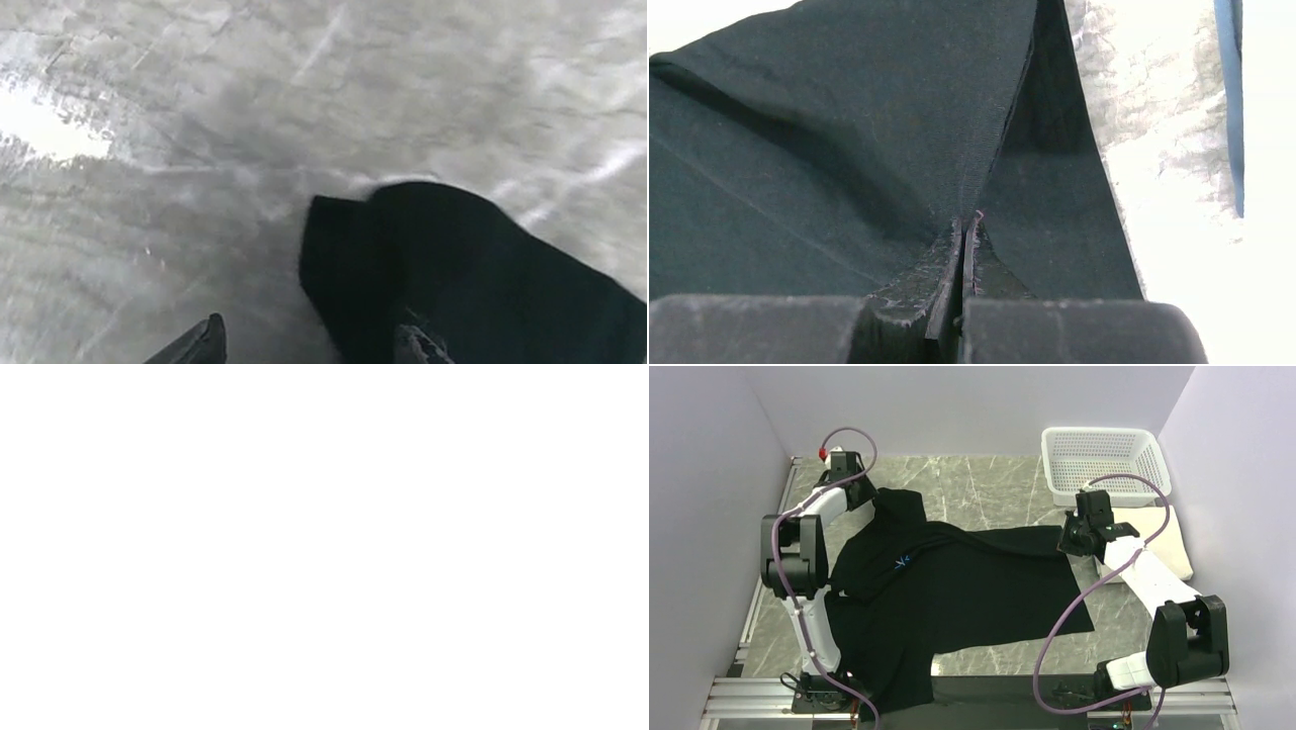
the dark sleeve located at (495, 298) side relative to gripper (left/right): Right
